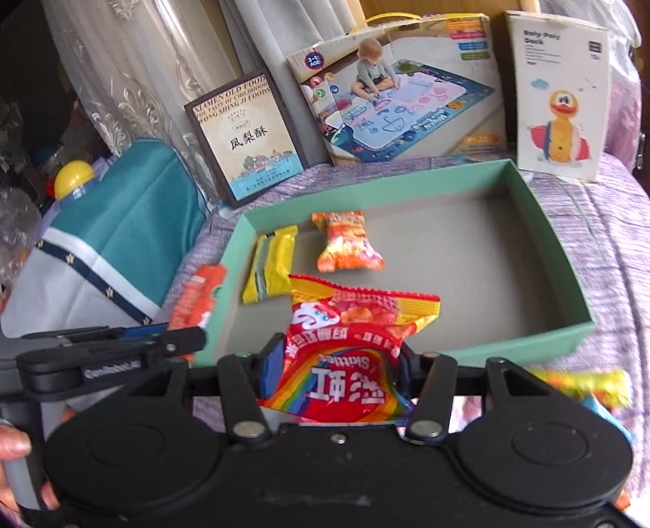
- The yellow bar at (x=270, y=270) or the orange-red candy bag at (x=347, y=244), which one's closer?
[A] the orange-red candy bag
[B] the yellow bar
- [A]
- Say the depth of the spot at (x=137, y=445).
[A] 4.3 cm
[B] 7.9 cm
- [A]
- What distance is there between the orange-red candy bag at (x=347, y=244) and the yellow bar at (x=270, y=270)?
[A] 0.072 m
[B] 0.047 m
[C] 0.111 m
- [C]
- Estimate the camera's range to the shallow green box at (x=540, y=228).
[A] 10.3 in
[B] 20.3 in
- [A]
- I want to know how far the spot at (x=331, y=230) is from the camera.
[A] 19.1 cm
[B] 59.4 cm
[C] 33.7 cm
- [C]
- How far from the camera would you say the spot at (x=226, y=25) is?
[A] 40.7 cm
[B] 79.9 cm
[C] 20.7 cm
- [A]
